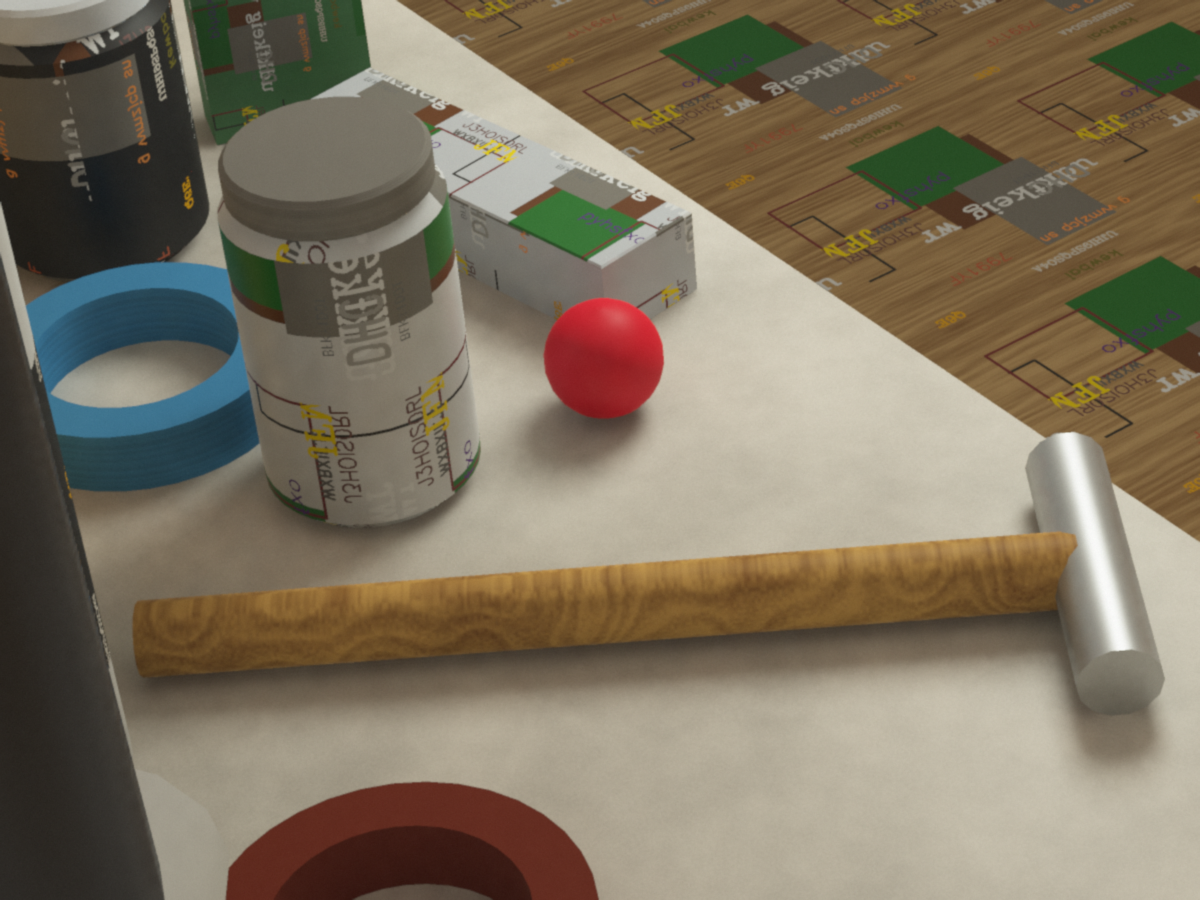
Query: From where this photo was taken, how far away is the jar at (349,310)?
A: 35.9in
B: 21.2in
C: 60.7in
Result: A
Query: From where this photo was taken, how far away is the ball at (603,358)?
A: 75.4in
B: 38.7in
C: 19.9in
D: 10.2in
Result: B
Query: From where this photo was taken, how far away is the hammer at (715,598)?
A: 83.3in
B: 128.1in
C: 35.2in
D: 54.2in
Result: C
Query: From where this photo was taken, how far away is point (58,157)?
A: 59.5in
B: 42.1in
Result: B
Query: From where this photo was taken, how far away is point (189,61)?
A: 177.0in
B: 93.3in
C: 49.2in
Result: C
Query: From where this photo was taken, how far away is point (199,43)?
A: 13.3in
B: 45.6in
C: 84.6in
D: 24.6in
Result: B
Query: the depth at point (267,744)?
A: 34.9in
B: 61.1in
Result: A
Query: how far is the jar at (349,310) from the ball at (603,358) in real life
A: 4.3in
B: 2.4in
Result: A
